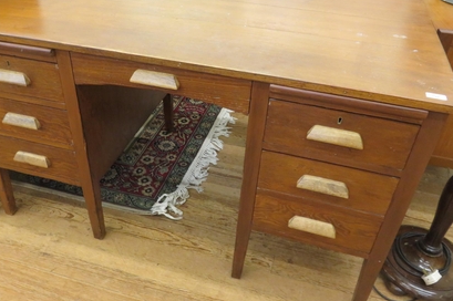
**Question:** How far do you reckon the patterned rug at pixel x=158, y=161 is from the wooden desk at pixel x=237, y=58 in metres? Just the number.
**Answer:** 0.92

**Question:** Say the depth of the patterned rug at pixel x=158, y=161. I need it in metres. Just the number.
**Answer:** 2.25

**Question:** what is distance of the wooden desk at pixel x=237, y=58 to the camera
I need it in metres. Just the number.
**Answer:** 1.42

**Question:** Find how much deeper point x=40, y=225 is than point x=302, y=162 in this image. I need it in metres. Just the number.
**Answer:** 0.52

